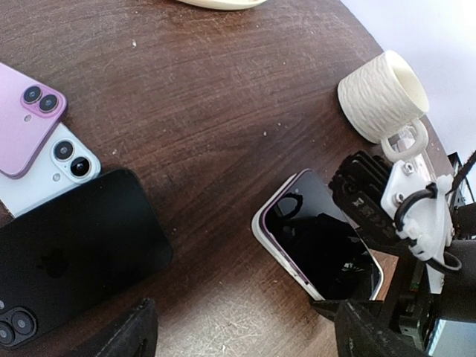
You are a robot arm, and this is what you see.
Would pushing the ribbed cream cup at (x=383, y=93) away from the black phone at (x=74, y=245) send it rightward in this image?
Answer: Yes.
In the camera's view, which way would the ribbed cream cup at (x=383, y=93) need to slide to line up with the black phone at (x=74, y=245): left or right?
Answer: Left.
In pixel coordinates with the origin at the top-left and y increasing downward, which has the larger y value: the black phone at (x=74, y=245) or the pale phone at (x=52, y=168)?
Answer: The black phone.
